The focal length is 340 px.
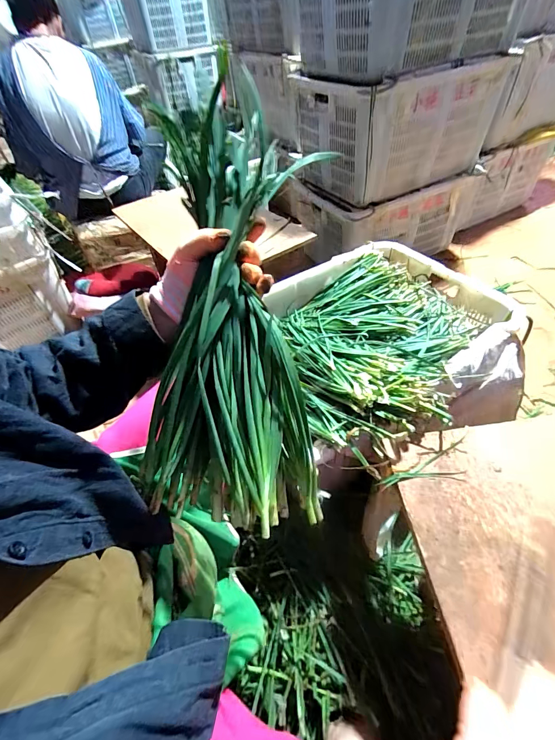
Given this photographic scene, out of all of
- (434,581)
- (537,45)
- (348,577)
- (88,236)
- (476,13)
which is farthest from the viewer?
(88,236)

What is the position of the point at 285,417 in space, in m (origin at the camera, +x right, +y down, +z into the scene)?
(0.008, 0.048, 0.344)

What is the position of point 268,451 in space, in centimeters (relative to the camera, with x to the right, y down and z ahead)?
(-0.8, 7.8, 32.8)

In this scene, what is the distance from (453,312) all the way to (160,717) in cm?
94.3

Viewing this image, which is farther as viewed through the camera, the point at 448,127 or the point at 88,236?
the point at 88,236

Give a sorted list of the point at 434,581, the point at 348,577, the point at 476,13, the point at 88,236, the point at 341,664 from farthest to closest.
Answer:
the point at 88,236, the point at 476,13, the point at 348,577, the point at 341,664, the point at 434,581

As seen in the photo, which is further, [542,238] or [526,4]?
[542,238]

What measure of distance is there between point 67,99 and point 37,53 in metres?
0.147

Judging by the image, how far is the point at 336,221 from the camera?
1.359m

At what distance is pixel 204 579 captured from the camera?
1.472ft

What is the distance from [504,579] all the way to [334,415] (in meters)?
0.306

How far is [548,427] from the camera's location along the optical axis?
53.4 cm

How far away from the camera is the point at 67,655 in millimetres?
227

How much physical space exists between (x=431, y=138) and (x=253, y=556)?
1.460 metres

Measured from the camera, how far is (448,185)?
4.477 feet

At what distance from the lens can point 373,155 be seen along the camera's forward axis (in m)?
1.229

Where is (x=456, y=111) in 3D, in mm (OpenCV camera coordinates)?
(627, -906, 1195)

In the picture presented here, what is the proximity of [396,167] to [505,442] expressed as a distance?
114.6cm

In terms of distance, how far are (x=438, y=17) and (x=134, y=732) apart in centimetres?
158.3

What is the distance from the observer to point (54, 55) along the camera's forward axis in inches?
50.05

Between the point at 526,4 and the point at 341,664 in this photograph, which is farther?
the point at 526,4

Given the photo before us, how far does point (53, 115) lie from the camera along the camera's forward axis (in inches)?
53.79

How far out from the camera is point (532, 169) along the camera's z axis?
1.744 metres
